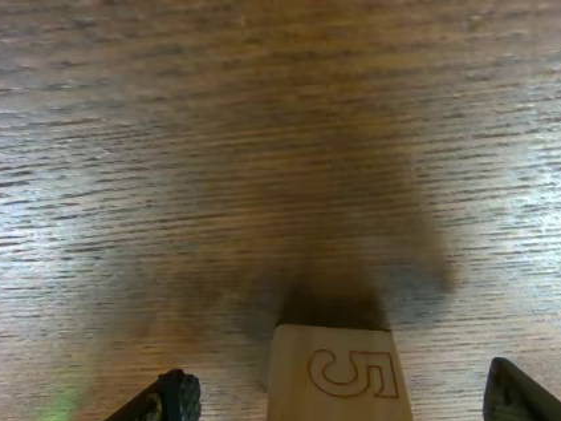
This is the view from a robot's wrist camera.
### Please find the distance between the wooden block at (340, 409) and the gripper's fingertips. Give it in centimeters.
1.1 centimeters

